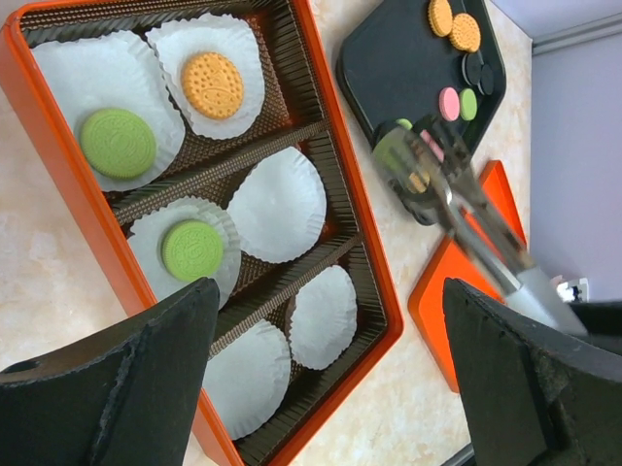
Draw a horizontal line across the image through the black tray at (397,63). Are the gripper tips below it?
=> Yes.
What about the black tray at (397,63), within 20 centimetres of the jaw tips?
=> no
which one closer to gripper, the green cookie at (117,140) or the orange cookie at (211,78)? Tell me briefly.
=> the green cookie
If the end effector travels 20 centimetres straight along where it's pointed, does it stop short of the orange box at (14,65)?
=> no
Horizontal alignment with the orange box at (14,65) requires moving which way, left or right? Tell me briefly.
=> That's left.
